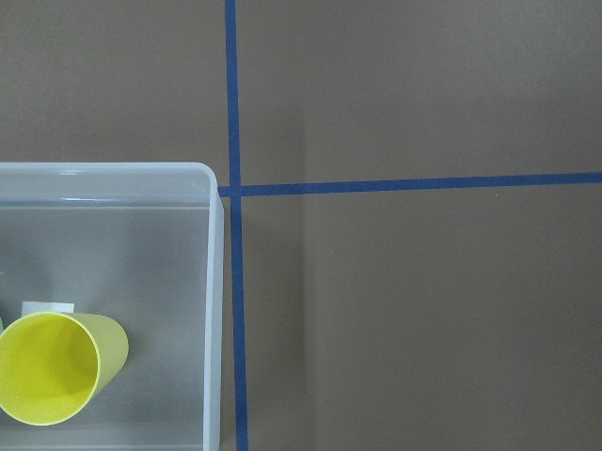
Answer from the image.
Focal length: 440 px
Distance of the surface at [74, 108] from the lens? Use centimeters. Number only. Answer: 39.6
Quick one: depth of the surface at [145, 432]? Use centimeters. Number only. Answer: 36.9
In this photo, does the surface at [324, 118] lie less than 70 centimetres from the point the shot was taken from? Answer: yep
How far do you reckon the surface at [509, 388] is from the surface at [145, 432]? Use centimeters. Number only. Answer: 31.8
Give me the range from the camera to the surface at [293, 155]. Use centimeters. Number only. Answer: 40.1
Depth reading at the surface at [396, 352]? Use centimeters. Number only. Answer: 38.6
